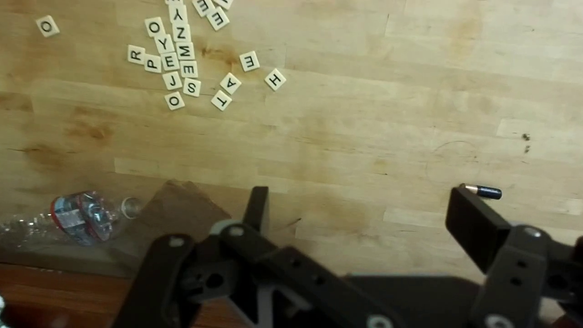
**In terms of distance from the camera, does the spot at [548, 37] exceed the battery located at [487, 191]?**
no

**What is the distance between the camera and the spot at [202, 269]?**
The camera is 10.9 cm from the spot at [202, 269].

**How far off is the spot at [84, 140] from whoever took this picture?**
That's 42.9 cm.

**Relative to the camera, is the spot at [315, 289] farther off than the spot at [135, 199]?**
no

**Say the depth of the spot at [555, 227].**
Close to 44.9 cm.

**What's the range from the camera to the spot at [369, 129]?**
It's about 40.7 cm away.

